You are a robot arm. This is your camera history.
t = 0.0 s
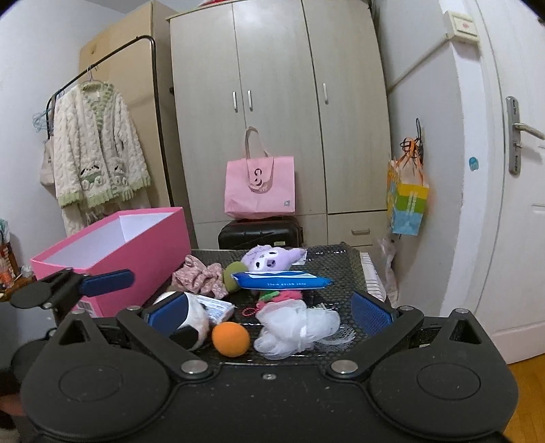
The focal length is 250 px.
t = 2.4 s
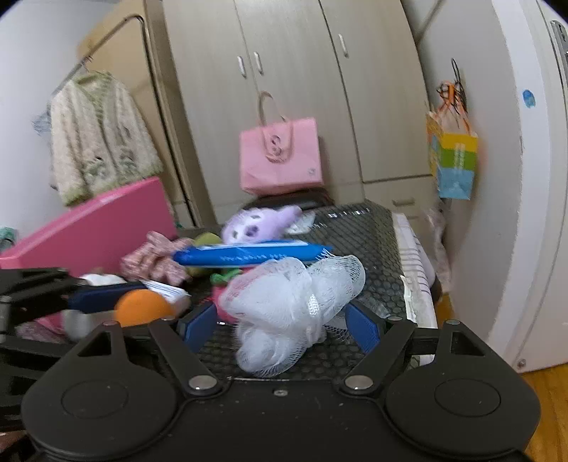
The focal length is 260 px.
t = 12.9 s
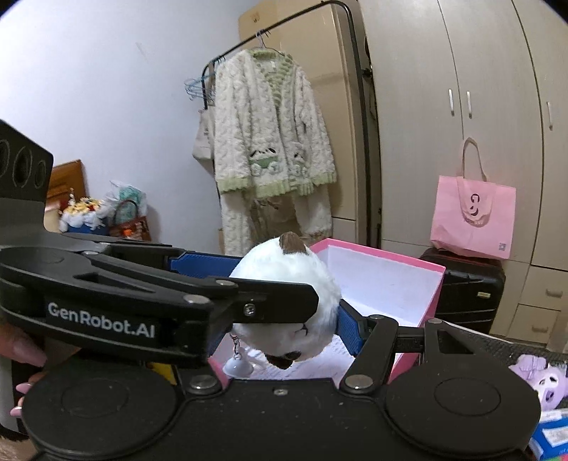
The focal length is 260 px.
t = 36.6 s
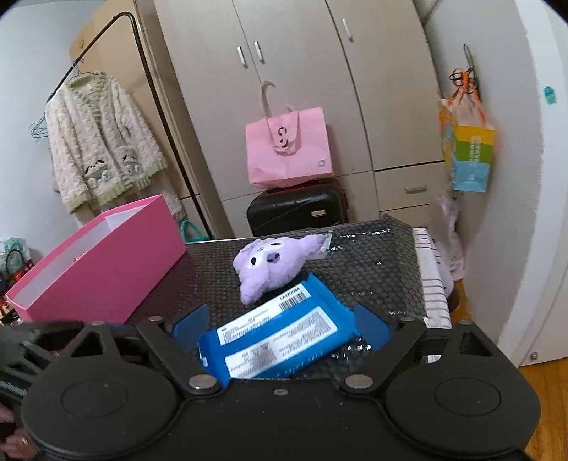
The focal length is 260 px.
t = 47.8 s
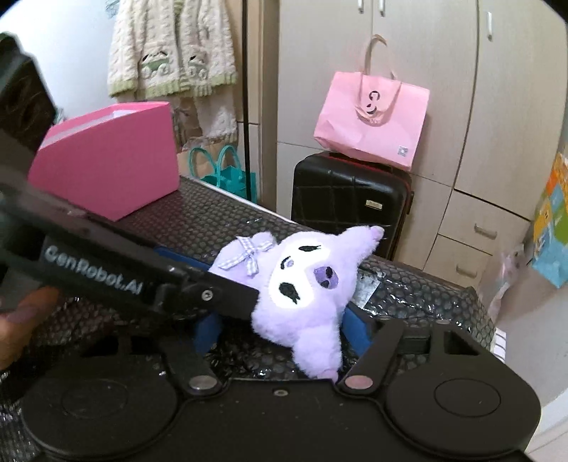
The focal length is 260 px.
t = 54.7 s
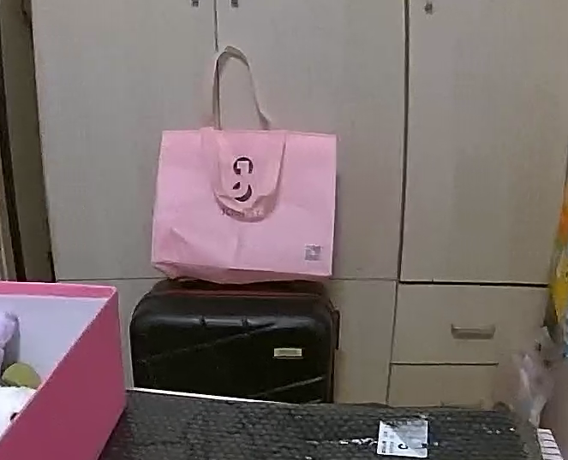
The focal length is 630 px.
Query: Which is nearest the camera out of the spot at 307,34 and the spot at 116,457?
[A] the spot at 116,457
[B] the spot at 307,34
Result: A
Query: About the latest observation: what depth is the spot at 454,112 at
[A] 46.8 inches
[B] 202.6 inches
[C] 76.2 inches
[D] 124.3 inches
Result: A
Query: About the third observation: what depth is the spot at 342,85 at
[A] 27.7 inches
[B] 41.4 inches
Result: B
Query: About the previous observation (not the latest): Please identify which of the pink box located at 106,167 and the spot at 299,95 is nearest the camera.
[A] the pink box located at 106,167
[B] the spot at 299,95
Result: A
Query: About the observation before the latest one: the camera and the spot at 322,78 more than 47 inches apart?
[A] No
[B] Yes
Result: A
